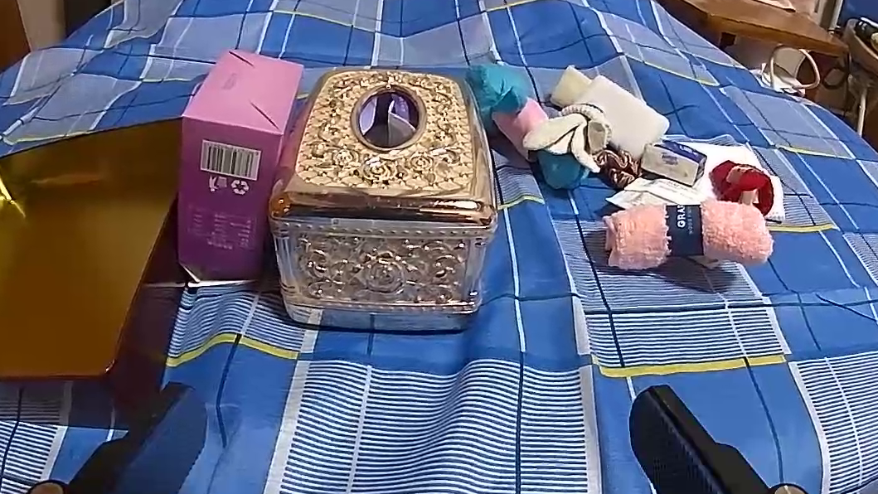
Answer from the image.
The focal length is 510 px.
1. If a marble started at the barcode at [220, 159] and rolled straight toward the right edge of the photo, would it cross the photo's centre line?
yes
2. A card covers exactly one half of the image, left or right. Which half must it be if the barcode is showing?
right
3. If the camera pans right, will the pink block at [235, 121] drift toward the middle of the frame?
no
